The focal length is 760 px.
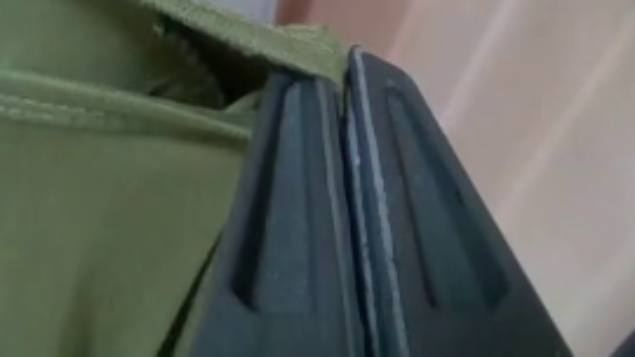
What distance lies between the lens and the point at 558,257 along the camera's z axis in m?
0.845

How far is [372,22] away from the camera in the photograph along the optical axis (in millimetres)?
783

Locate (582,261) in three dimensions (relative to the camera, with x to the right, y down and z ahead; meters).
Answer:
(0.277, 0.087, 0.832)

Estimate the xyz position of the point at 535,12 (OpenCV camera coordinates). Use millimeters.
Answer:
(198, -151, 699)

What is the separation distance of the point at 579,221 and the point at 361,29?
0.299 meters

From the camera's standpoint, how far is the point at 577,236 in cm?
81.9

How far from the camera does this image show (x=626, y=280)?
0.824m

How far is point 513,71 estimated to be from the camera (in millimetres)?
743

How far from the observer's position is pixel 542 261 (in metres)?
0.856

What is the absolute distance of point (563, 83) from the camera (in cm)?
72.9

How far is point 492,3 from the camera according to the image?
2.333 feet

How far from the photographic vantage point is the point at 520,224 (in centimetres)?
84.0

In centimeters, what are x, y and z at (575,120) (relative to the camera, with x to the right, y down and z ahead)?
(24.6, -5.5, 74.5)
